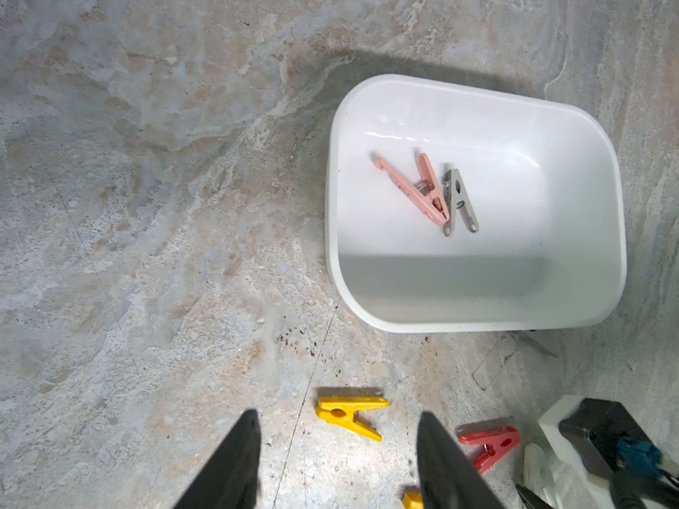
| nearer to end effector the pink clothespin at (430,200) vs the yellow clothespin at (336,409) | The yellow clothespin. |
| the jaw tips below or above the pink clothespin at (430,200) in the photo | Below. |
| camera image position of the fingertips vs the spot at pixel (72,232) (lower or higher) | Lower. |
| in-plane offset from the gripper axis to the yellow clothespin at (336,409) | Left 0.1 inches, down 5.8 inches. |
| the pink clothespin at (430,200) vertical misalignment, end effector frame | Down 0.8 inches. |
